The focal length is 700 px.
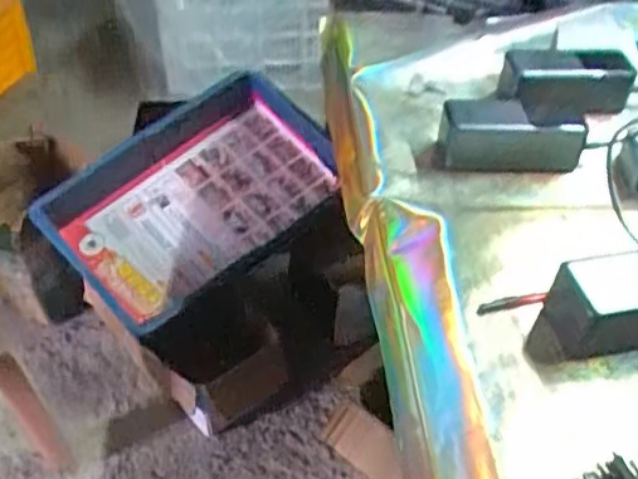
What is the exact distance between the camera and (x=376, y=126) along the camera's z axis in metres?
0.696

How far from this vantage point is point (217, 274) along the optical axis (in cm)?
100.9

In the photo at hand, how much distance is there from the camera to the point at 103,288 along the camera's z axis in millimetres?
984

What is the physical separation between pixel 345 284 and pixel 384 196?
1.371 ft

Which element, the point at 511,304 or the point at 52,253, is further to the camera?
the point at 52,253

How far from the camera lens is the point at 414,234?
0.583 metres

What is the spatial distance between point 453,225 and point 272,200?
0.530 meters

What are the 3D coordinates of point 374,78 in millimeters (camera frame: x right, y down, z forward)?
(59, -173, 756)

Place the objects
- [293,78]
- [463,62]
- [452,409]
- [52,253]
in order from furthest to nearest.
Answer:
[293,78] → [52,253] → [463,62] → [452,409]

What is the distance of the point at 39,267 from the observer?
1034 mm

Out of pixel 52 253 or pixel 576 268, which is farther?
pixel 52 253

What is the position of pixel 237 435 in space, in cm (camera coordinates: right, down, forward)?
(-11.9, 28.6, 102.4)

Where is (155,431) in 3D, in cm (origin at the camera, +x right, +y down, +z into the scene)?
(-24.0, 28.2, 103.0)

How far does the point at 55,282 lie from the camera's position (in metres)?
1.053

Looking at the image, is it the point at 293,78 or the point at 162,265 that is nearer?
the point at 162,265

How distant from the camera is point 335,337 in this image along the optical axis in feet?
3.390

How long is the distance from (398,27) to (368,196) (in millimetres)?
285

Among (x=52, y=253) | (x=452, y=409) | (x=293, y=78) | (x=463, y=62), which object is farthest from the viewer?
(x=293, y=78)

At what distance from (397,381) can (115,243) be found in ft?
2.092

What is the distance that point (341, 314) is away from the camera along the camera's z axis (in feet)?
3.393

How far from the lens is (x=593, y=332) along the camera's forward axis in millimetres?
477

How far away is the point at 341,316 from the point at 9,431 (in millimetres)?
508

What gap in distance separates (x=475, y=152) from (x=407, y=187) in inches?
2.70
